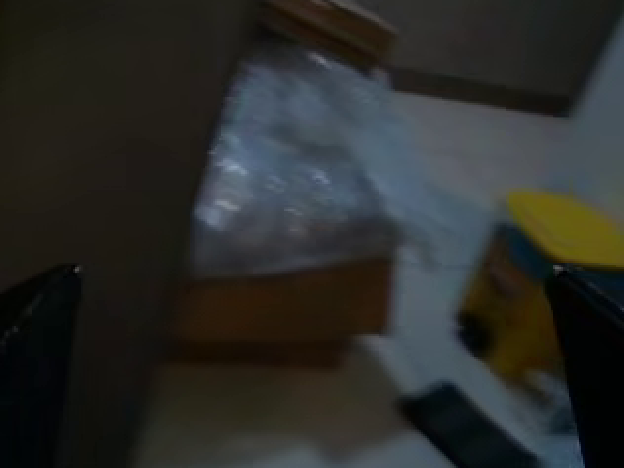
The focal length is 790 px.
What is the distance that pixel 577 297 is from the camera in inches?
3.83

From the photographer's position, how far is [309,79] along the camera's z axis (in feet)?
3.616

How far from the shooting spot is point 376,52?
111.5cm

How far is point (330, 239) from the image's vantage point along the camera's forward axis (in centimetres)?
107.4

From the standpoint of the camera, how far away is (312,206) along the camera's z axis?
1052 mm

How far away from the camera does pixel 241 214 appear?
98.8 centimetres

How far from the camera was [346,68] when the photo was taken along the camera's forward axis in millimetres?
1123

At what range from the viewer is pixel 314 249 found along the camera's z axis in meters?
1.068

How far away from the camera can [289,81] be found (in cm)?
108.1
